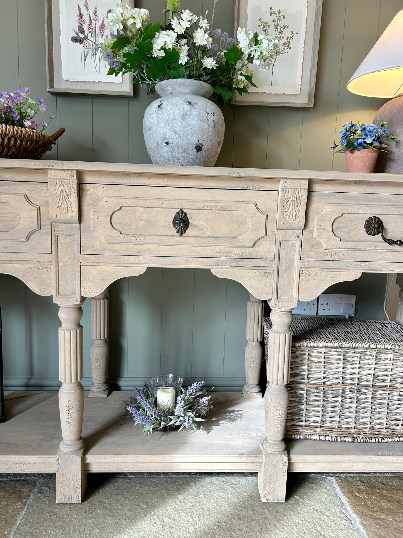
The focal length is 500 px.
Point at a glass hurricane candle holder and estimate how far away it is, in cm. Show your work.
Pixel: (166, 382)
Opposite edges: (150, 382), (183, 382)
Apparent span = 183 − 150 = 33 px
Real span ≈ 10.9 cm
Distance = focal length × real span / apparent span = 500 × 10.9 / 33 = 165.2 cm
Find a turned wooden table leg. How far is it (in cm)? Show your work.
Pixel: (70, 408)
Opposite edges: (70, 306), (70, 501)
Apparent span = 501 − 306 = 195 px
Real span ≈ 54.4 cm
Distance = focal length × real span / apparent span = 500 × 54.4 / 195 = 139.5 cm
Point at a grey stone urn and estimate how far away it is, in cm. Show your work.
Pixel: (183, 125)
Opposite edges: (180, 78), (187, 165)
Apparent span = √((187 − 180)² + (165 − 78)²) = 87 px
Real span ≈ 25.1 cm
Distance = focal length × real span / apparent span = 500 × 25.1 / 87 = 144.3 cm
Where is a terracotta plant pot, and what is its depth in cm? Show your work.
Pixel: (361, 160)
Opposite edges: (345, 162), (377, 157)
Apparent span = √((377 − 345)² + (162 − 157)²) = 32 px
Real span ≈ 9.3 cm
Distance = focal length × real span / apparent span = 500 × 9.3 / 32 = 145.3 cm
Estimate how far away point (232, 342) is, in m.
1.917
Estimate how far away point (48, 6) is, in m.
1.651
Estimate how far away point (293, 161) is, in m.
1.821
